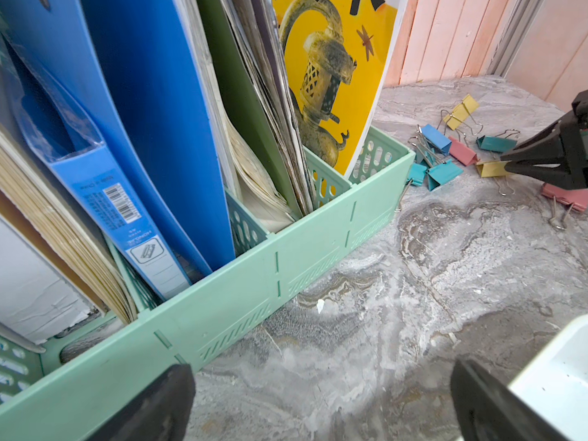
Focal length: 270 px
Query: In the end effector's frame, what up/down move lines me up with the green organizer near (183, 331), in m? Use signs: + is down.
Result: 0.04
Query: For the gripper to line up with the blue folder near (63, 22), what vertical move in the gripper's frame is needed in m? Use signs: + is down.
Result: -0.10
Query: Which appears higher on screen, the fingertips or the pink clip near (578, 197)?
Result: the pink clip near (578, 197)
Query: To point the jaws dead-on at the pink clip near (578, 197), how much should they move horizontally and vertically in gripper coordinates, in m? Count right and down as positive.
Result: (0.33, 0.05)
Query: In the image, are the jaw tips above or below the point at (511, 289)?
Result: below
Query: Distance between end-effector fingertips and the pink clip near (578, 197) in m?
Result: 0.43
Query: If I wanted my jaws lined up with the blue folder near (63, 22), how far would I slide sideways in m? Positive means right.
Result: -0.08
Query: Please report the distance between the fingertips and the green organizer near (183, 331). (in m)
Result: 0.11
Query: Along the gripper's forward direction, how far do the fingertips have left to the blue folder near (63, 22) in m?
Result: 0.04
